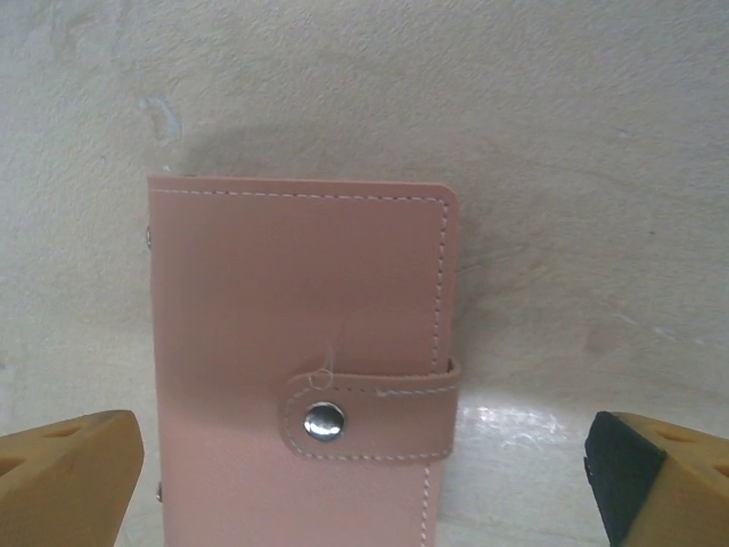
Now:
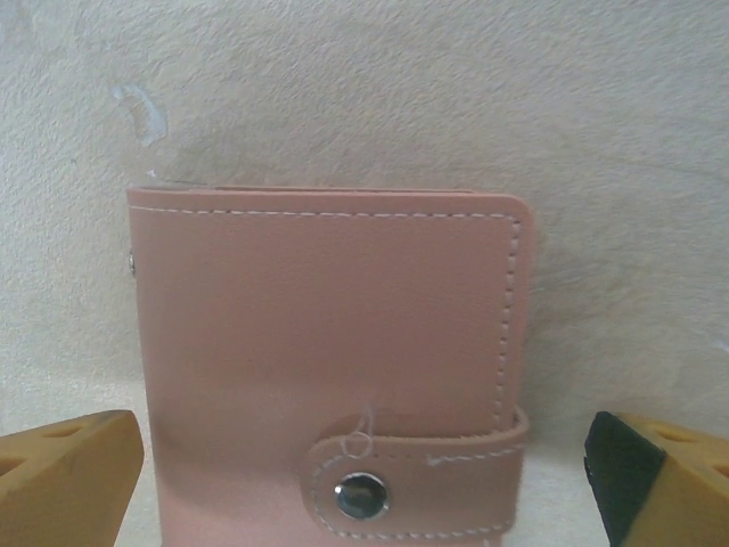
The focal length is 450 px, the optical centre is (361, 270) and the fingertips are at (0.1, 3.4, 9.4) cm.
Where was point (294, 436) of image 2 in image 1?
[271, 374]
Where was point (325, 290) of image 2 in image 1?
[298, 255]
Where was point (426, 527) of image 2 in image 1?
[376, 450]
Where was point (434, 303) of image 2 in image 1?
[383, 267]
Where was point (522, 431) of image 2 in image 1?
[454, 374]
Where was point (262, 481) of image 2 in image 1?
[246, 409]
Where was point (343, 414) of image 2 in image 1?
[311, 355]
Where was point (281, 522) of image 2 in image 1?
[260, 444]
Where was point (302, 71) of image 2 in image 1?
[290, 89]
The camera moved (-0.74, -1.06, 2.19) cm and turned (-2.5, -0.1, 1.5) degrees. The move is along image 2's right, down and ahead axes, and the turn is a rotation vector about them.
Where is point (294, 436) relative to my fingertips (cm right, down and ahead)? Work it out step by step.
Same point in image 1: (271, 374)
Lens distortion: small
Corrected for the turn = (271, 374) rotated by (2.5, 0.1, -1.5) degrees = (275, 356)
Parallax in y = 356 − 436 = -80 px
Pixels from centre = 356 − 270 = 86 px
Depth = (focal length × move down − pixels from centre × move ahead) ÷ parallax = (450 × (-1.06) − 86 × 2.19) ÷ (-80) = (-477 − 188.34) ÷ (-80) = -665.34 ÷ (-80) = 8.3 cm
Right of the camera = (x − centre x) × depth ÷ focal length = (294 − 361) × 8.3 ÷ 450 = -1.2 cm
Down from the camera = (y − centre y) × depth ÷ focal length = (436 − 270) × 8.3 ÷ 450 = 3.1 cm
Offset = (right, down, depth) − fingertips = (-1.2, 3.1, 8.3) − (0.1, 3.4, 9.4) = (-1.3, -0.3, -1.1) cm
Between the fingers? yes
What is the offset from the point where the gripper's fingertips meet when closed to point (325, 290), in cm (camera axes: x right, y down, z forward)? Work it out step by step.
Same point in image 1: (298, 255)
Lens distortion: small
Corrected for the turn = (298, 255) rotated by (2.5, 0.1, -1.5) degrees = (298, 237)
Parallax in y = 237 − 290 = -53 px
Pixels from centre = 237 − 270 = -33 px
Depth = (focal length × move down − pixels from centre × move ahead) ÷ parallax = (450 × (-1.06) − (-33) × 2.19) ÷ (-53) = (-477 − (-72.27)) ÷ (-53) = -404.73 ÷ (-53) = 7.6 cm
Right of the camera = (x − centre x) × depth ÷ focal length = (325 − 361) × 7.6 ÷ 450 = -0.6 cm
Down from the camera = (y − centre y) × depth ÷ focal length = (290 − 270) × 7.6 ÷ 450 = 0.3 cm
Offset = (right, down, depth) − fingertips = (-0.6, 0.3, 7.6) − (0.1, 3.4, 9.4) = (-0.7, -3.1, -1.8) cm
Between the fingers? no
